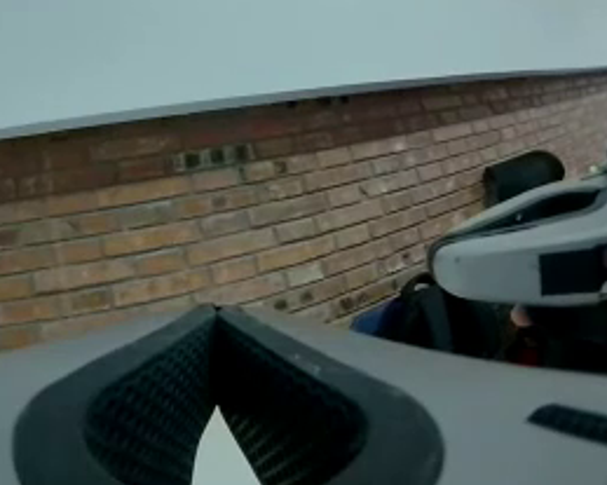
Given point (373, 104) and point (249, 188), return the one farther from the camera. Point (373, 104)
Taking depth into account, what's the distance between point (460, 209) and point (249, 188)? Roughly 77.8 cm
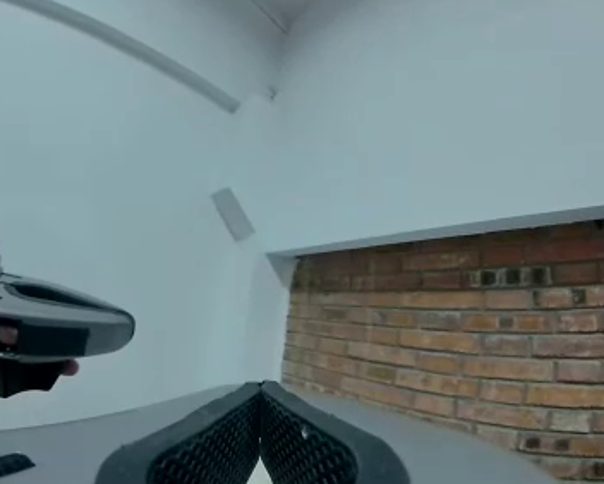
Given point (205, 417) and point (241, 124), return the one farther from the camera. Point (241, 124)
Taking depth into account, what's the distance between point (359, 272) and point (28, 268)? Roughly 107.9 cm
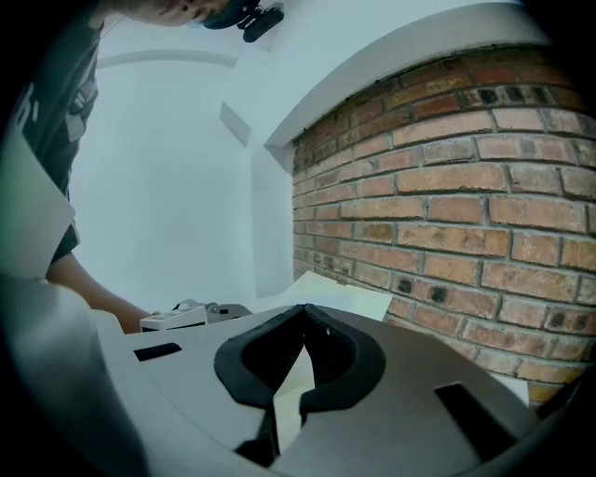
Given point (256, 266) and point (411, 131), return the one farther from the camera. Point (256, 266)
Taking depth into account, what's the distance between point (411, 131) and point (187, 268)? Roughly 95.6 cm
